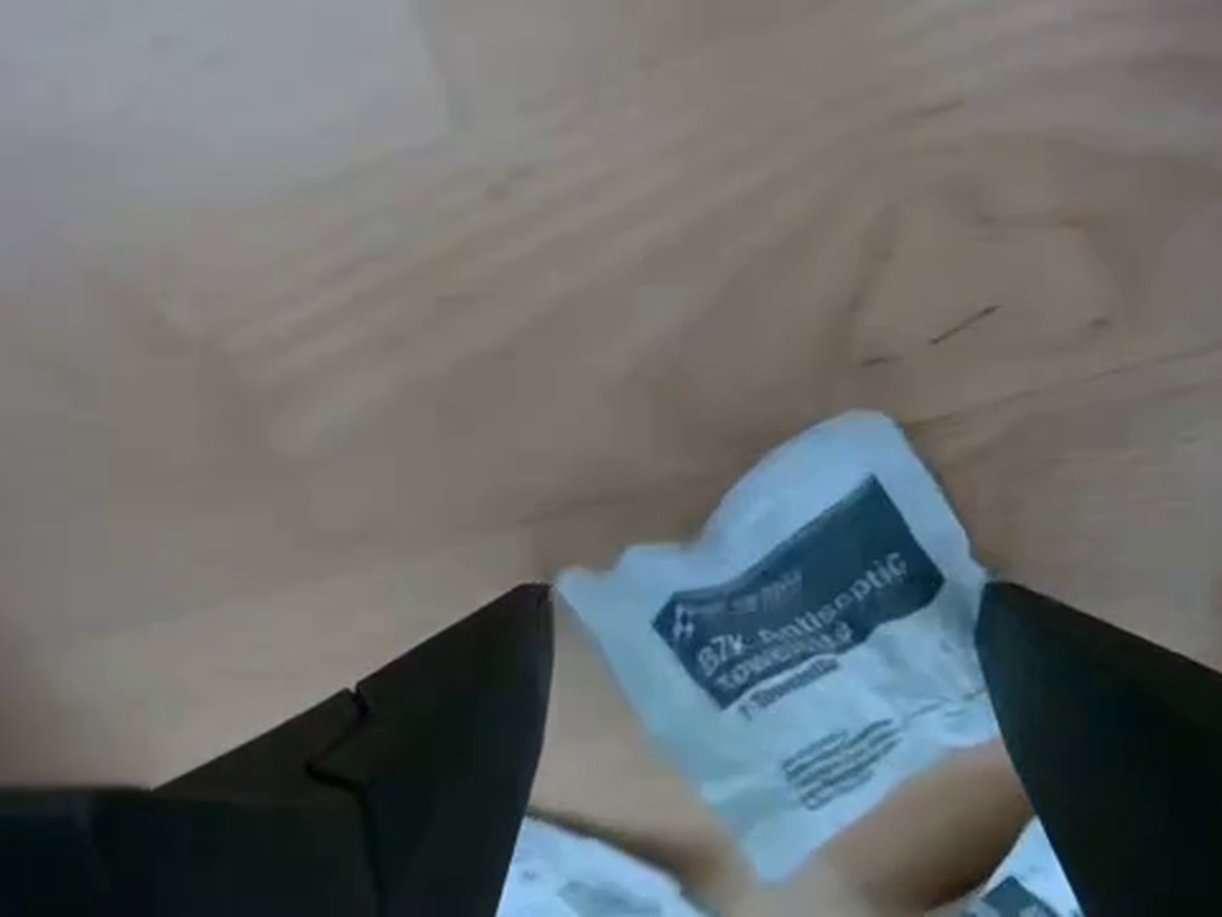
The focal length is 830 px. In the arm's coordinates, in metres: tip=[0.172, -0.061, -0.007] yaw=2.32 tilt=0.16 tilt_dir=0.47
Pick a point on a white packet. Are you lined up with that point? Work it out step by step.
White packet: at (790, 635)
Going straight down, the gripper lands at: (763, 610)
Error right in the picture ≈ 0.003 m
Error up in the picture ≈ 0.002 m
Picture right, in the arm's axes = (cos(yaw), sin(yaw)) = (cos(2.32), sin(2.32)) = (-0.681, 0.732)
Picture up, in the arm's axes = (-sin(yaw), cos(yaw)) = (-0.732, -0.681)
Move = error right × picture right + error up × picture up = 0.003 × (-0.681, 0.732) + 0.002 × (-0.732, -0.681) = (-0.004, 0.001) m
Target = tip + move = (0.172, -0.061) + (-0.004, 0.001) = (0.168, -0.060) m
Distance to move = √((-0.004)² + 0.001²) = 0.004 m
Lined up (within 0.02 m)? 0.004 < 0.02, so yes
